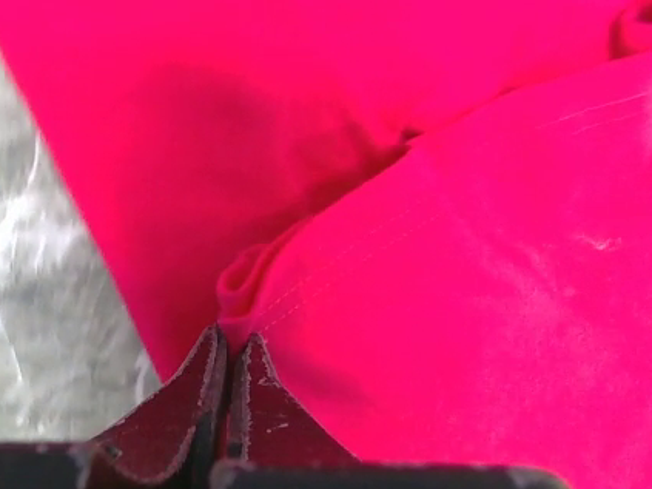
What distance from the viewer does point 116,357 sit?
0.580 feet

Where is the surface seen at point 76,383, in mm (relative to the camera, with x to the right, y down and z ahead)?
(-75, 42, 173)

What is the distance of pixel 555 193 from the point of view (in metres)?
0.224

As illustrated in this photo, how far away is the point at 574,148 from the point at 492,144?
34 millimetres

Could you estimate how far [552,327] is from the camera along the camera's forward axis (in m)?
0.234

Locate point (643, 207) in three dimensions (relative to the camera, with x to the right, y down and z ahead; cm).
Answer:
(12.0, -1.4, 24.3)

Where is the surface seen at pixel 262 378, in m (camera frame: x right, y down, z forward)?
(-0.011, 0.024, 0.107)

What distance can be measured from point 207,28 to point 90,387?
110 mm

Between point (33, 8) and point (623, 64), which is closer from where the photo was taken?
point (33, 8)

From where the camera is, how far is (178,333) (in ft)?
0.584

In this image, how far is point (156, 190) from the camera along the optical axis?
169 millimetres

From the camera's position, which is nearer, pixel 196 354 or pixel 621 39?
pixel 196 354

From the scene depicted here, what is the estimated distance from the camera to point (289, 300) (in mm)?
180

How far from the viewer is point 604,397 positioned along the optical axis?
0.828 ft

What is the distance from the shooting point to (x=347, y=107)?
18.8cm

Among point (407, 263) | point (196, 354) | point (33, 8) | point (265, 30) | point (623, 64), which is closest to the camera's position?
point (196, 354)

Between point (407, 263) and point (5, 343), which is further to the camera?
point (407, 263)

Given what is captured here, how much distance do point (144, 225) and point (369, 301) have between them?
7.5 cm

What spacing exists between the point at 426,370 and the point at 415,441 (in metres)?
0.025

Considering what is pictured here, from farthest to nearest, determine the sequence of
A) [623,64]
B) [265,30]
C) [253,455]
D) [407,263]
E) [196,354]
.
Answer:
1. [623,64]
2. [407,263]
3. [265,30]
4. [196,354]
5. [253,455]

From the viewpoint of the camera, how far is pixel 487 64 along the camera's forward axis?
208 mm

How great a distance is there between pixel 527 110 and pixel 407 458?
126 millimetres

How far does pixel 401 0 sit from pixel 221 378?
0.448ft
